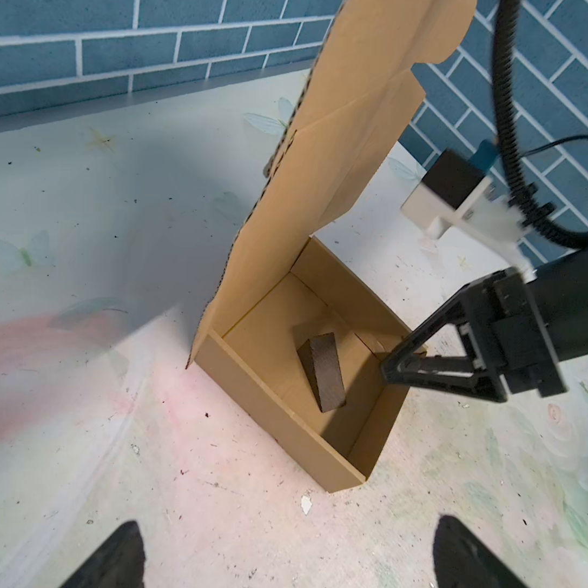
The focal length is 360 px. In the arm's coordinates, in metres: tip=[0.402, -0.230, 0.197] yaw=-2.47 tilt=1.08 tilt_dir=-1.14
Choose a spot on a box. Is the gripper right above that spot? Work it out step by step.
Box: pixel (291, 295)
Going straight down, the gripper lands at: (175, 546)
Gap right in the picture ≈ 0.082 m
Gap up in the picture ≈ 0.206 m
Picture right, in the arm's axes = (cos(yaw), sin(yaw)) = (cos(-2.47), sin(-2.47)) = (-0.783, -0.622)
Picture up, in the arm's axes = (-sin(yaw), cos(yaw)) = (0.622, -0.783)
Move = gap right * picture right + gap up * picture up = 0.082 * (-0.783, -0.622) + 0.206 * (0.622, -0.783) = (0.064, -0.212) m
New position = tip + move = (0.402, -0.230) + (0.064, -0.212) = (0.466, -0.442) m
Length of the move = sqrt(0.064^2 + (-0.212)^2) = 0.221 m
Lined up (within 0.02 m)? 0.221 >= 0.02, so no
